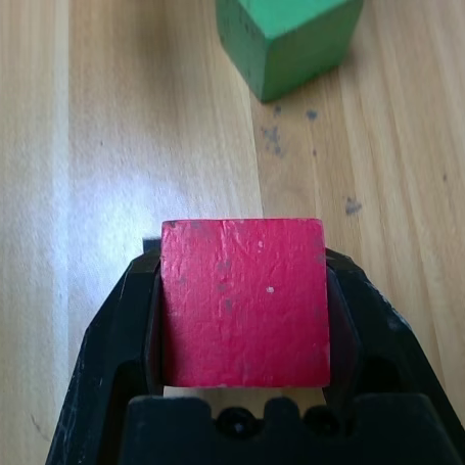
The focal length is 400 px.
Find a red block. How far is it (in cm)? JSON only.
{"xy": [245, 317], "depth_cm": 10.2}
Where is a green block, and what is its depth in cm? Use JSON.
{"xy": [279, 43], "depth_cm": 14.0}
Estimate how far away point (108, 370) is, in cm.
7.9
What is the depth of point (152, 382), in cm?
8.7
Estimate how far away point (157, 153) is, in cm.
17.0
